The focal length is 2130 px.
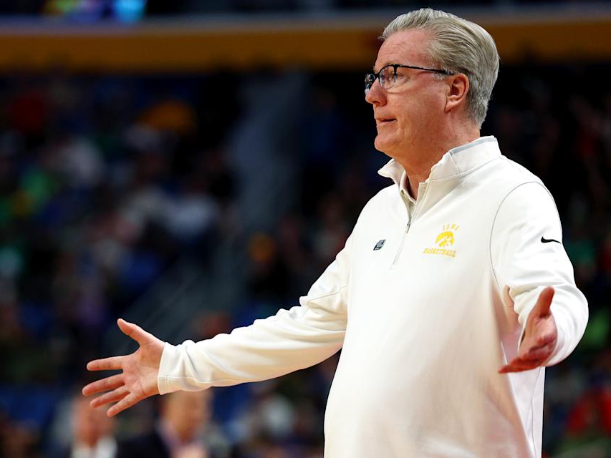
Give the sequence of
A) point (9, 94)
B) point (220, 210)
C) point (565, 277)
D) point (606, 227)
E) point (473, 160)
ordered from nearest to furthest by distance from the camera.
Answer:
point (565, 277) → point (473, 160) → point (606, 227) → point (220, 210) → point (9, 94)

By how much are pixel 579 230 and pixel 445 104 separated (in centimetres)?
1274

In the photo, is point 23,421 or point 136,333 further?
point 23,421

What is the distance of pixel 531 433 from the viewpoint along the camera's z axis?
5.31 metres

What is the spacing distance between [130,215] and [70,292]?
2000 millimetres

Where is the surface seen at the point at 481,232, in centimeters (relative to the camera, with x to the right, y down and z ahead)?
(44, 1, 528)

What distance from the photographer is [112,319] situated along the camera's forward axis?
20418 mm

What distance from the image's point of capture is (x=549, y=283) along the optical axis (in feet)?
15.5

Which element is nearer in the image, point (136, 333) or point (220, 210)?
point (136, 333)

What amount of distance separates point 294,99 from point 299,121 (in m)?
0.58

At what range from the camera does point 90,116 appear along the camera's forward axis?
2585 centimetres

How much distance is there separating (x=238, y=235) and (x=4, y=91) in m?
5.79

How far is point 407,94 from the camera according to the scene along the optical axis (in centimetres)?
577

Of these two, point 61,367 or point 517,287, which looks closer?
point 517,287

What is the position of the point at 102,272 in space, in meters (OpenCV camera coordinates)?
(-2.02, 0.43, 21.20)

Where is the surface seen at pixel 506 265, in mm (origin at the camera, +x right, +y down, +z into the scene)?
(473, 87, 5032)

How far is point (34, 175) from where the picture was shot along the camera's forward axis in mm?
23650

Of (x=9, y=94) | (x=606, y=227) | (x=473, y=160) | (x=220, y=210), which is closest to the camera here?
(x=473, y=160)

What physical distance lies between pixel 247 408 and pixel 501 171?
1251cm

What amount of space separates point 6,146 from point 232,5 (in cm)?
312

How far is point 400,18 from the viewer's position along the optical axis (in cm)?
594

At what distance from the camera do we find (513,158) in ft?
64.1

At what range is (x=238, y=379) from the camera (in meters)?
6.21
